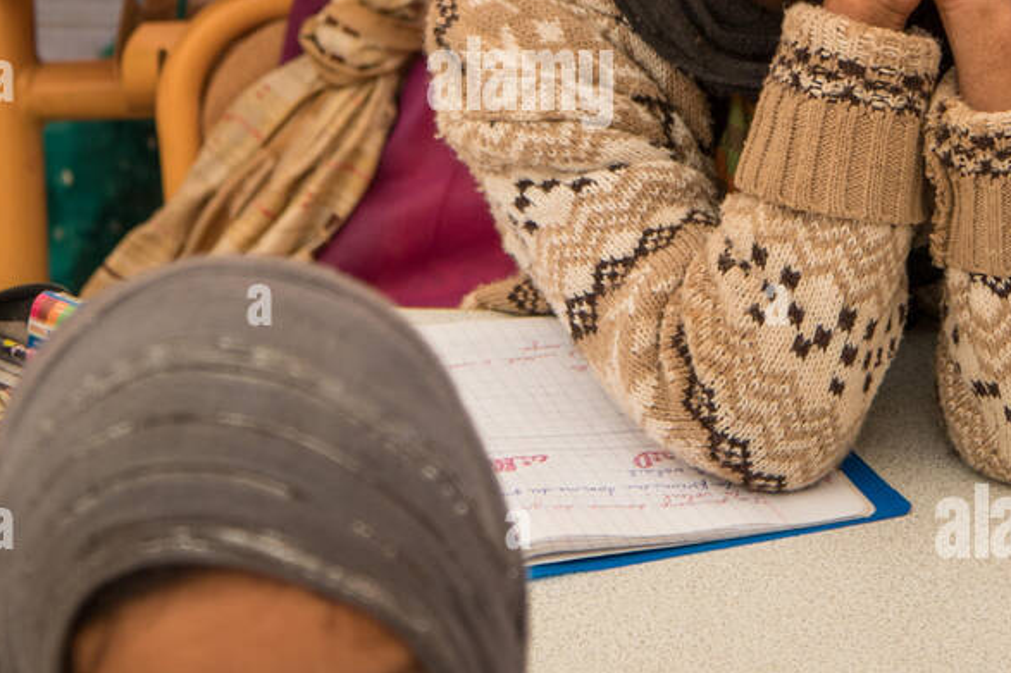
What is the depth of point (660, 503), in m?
1.509
